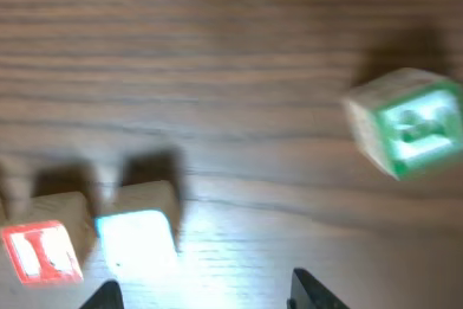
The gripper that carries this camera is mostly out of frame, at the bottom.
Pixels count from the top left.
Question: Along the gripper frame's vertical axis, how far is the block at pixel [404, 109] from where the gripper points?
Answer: up 3.2 cm

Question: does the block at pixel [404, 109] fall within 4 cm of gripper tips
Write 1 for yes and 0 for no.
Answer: 0

